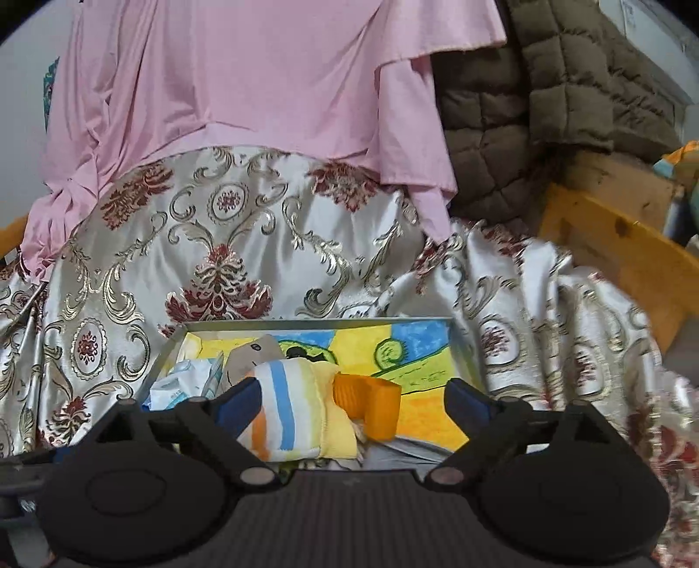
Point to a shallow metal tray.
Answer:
(464, 350)

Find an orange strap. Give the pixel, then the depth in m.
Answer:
[371, 404], 0.222 m

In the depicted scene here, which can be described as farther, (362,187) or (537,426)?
(362,187)

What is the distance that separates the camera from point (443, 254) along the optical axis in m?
0.504

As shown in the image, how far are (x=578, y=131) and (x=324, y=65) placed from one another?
0.629 meters

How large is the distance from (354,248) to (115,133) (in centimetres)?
75.7

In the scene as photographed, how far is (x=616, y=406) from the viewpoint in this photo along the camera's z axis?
210 mm

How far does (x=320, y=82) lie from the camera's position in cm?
67.4

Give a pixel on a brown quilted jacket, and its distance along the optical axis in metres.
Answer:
(546, 87), 0.338 metres

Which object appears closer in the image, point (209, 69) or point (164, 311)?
point (164, 311)

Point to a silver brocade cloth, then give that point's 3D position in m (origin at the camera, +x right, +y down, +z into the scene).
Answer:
(227, 244), at (-0.170, -0.080, 0.411)

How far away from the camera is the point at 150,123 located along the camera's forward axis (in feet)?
2.122

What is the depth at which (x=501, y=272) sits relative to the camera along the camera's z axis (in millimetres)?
384

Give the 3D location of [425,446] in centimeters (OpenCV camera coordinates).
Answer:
(5.6, 11.1, 23.0)

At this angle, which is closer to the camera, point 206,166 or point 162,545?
point 162,545

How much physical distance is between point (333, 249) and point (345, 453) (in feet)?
0.911

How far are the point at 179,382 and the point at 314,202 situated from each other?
30.1 cm

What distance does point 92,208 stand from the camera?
555 millimetres

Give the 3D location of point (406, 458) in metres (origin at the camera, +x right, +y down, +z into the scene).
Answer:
(0.041, 0.119, 0.227)

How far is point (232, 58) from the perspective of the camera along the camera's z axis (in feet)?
1.954

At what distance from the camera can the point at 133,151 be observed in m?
0.649
